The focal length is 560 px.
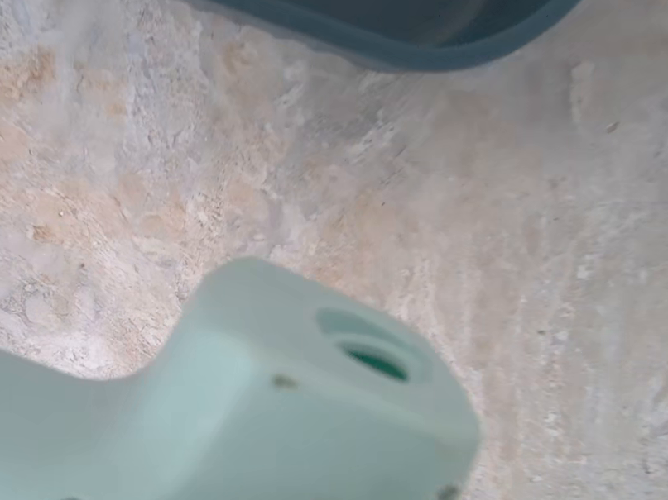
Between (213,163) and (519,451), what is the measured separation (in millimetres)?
179

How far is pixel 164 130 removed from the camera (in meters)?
0.23

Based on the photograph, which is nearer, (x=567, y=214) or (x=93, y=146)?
(x=93, y=146)

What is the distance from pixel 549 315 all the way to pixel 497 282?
2.6 centimetres

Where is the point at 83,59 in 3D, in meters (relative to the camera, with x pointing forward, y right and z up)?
(0.226, -0.105, 0.073)

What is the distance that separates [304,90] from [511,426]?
0.16m

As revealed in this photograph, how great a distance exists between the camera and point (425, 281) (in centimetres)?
24.8

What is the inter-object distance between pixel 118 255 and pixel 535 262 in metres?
0.18

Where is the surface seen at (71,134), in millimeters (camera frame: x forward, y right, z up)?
(228, -113, 46)

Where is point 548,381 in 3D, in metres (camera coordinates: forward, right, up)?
(0.258, 0.089, -0.055)

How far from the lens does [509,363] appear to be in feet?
0.84

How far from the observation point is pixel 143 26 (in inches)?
8.97

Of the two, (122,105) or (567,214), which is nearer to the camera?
(122,105)

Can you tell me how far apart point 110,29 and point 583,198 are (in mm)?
202

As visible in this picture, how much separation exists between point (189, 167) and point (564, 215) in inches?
6.09

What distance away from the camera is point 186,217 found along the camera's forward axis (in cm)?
23.5

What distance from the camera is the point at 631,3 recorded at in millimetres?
247

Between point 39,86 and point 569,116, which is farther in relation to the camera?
point 569,116

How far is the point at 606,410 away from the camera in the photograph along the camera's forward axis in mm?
261

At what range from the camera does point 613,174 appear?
0.828 feet

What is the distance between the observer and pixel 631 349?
0.26 metres
